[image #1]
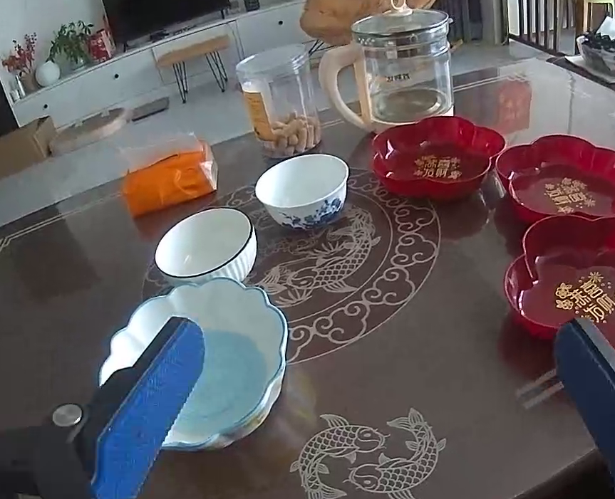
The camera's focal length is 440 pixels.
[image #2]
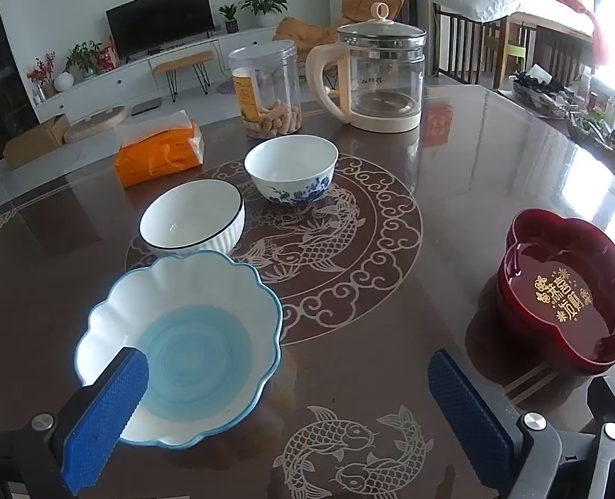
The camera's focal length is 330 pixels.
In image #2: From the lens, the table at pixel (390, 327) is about 28 centimeters away.
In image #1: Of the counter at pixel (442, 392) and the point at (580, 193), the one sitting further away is the point at (580, 193).
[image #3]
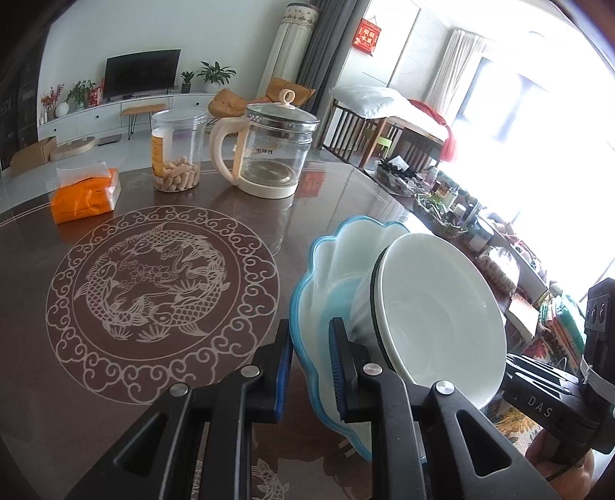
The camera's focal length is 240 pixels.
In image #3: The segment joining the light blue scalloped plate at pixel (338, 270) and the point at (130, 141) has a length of 259 centimeters.
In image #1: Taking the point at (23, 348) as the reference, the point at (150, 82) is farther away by 221 centimeters.
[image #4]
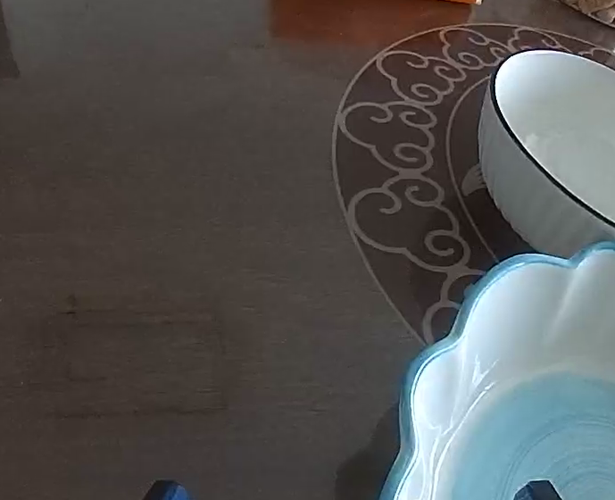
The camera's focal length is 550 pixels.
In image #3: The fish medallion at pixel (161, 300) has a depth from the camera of 25 centimeters.
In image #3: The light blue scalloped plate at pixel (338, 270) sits 15 centimeters from the camera.
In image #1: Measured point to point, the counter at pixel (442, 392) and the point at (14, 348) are 52 centimeters apart.
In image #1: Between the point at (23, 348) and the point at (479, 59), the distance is 251 centimeters.
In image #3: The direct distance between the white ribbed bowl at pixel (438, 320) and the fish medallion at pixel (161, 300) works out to 29 centimeters.
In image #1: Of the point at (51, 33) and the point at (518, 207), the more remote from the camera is the point at (51, 33).
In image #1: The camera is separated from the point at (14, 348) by 48 centimeters.
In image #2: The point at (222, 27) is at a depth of 231 centimeters.
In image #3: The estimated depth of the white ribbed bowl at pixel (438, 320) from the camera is 14 centimeters.
